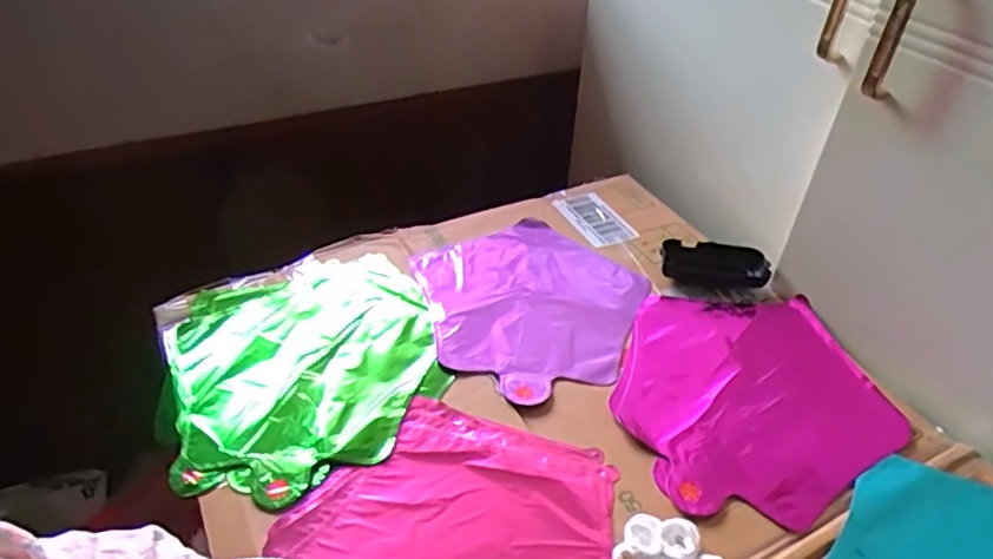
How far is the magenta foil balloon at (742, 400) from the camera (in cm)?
58.8
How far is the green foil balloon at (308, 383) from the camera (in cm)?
58.7
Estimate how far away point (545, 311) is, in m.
0.660
